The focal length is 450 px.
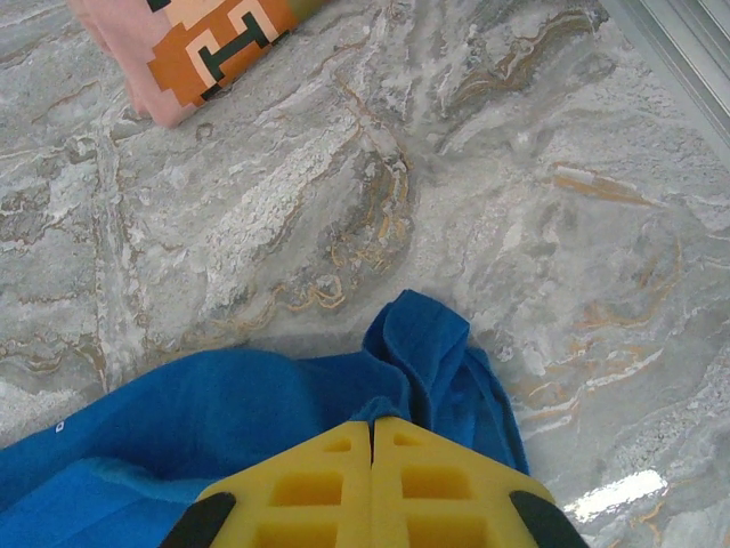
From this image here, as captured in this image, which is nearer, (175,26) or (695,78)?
(695,78)

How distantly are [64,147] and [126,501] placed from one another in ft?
0.836

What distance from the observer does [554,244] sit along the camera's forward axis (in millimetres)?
238

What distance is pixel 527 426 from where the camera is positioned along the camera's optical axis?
0.240 metres

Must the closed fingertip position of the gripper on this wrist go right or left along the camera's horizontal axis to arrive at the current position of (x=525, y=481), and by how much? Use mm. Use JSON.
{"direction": "right", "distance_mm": 23}

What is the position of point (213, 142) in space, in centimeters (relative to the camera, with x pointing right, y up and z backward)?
(-10.1, 8.8, -29.5)

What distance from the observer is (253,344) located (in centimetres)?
28.4

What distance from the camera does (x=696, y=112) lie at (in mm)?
222

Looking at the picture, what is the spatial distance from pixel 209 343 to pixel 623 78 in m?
0.287

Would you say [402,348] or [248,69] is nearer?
[402,348]

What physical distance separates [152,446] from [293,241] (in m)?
0.163

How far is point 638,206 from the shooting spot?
0.228 m

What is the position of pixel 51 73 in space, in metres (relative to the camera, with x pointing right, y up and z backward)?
(-0.238, 0.152, -0.333)

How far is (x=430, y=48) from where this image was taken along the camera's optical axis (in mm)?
258

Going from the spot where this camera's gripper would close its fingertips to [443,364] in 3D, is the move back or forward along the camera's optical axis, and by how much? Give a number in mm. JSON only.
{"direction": "forward", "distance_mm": 146}

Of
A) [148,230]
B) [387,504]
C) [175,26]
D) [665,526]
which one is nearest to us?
[387,504]

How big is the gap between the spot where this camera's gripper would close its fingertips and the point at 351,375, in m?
0.169

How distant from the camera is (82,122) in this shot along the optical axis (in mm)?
325

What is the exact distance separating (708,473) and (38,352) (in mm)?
433

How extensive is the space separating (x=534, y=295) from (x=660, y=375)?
7.3cm

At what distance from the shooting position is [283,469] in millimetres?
72

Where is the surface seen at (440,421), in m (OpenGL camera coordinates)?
(0.040, -0.079, -0.240)

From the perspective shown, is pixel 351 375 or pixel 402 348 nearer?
pixel 402 348

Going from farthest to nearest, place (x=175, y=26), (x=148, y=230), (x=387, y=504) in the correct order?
(x=148, y=230) > (x=175, y=26) > (x=387, y=504)

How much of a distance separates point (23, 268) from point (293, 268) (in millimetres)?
225

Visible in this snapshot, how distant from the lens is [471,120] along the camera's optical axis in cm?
25.1

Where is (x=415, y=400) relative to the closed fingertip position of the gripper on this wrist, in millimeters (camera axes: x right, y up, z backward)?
(24, -28, -130)
